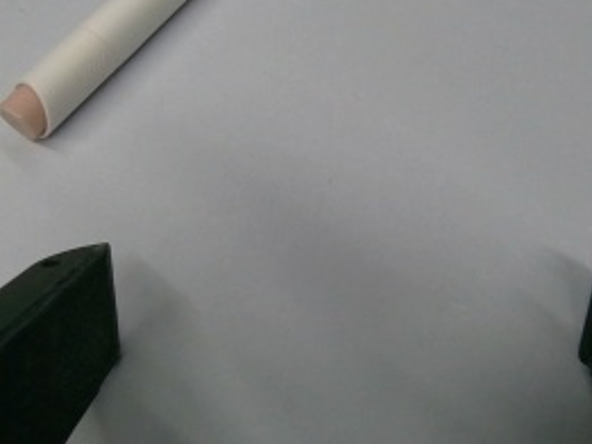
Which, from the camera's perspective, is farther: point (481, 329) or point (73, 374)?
point (481, 329)

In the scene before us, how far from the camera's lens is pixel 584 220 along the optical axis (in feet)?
0.360

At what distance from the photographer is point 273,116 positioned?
0.123m

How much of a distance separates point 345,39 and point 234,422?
101 millimetres

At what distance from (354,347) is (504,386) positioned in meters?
0.029

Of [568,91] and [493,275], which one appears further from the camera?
[568,91]

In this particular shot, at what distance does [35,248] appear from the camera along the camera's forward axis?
10.7 cm

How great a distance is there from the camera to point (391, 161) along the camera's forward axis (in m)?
0.117

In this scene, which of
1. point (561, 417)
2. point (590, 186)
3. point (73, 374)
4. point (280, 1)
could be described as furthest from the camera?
point (280, 1)

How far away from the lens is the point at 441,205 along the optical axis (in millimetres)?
112

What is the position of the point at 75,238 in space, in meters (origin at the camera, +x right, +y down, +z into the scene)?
(-0.048, 0.004, 0.108)

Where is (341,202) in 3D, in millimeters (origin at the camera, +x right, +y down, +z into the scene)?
(10, -4, 112)

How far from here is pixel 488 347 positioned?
9.7 centimetres

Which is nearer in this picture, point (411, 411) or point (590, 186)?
point (411, 411)

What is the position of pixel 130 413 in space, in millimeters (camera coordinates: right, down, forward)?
(-31, 36, 92)

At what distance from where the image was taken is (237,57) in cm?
13.2

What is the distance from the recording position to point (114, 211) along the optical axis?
0.364 ft

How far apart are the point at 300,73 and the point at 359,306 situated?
6.4cm

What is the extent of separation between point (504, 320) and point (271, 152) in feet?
0.208

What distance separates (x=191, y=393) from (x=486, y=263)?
0.217ft

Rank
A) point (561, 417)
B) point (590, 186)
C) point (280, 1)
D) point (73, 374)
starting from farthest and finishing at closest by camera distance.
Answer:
point (280, 1) → point (590, 186) → point (561, 417) → point (73, 374)

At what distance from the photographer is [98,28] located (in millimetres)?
122
